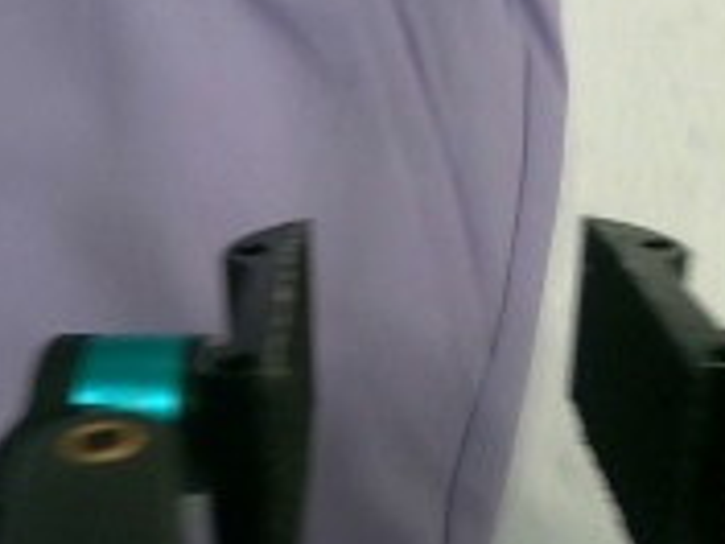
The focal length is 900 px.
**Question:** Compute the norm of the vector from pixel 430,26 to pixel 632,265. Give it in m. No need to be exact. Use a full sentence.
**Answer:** Going straight from pixel 430,26 to pixel 632,265 covers 0.09 meters.

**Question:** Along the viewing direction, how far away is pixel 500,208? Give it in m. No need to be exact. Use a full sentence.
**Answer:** Pixel 500,208 sits 0.15 meters from the camera.

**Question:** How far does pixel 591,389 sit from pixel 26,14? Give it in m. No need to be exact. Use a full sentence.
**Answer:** Measured point to point, pixel 26,14 and pixel 591,389 are 0.13 meters apart.

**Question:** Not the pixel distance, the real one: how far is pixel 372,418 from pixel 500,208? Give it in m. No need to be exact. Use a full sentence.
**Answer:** The estimated distance from pixel 500,208 to pixel 372,418 is 0.04 meters.

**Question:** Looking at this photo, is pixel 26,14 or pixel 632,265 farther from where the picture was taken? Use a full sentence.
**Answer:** Between pixel 26,14 and pixel 632,265, the object deeper in the scene is pixel 26,14.

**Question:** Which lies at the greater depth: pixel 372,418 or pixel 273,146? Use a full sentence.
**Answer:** Between pixel 372,418 and pixel 273,146, the more distant from the lens is pixel 273,146.

